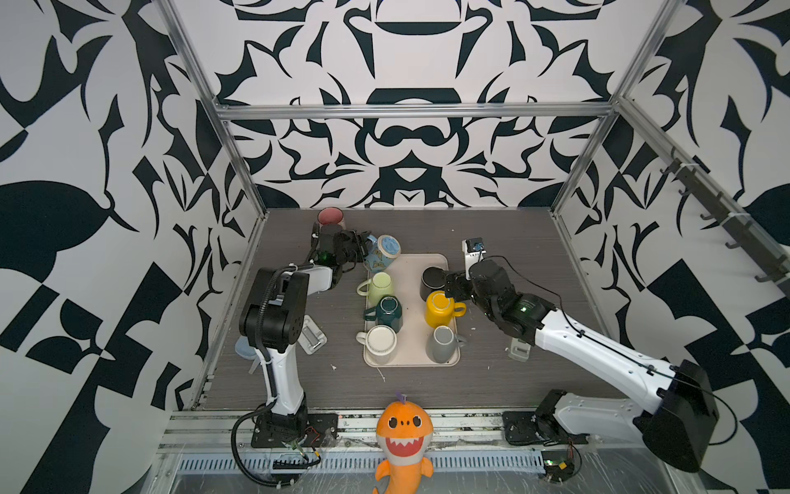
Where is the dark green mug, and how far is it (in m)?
(388, 311), 0.837 m
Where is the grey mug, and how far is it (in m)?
(441, 345), 0.791 m
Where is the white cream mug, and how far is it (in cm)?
(379, 341), 81.5 cm
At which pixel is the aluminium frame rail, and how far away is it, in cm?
(224, 110), 93.9 cm
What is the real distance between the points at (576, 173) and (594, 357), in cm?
83.7
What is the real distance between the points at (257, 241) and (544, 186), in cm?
112.0
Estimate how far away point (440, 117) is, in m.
0.996
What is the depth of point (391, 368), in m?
0.852
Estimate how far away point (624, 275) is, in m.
0.913
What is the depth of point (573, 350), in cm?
50.3
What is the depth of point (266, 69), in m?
0.871
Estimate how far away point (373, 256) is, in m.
0.964
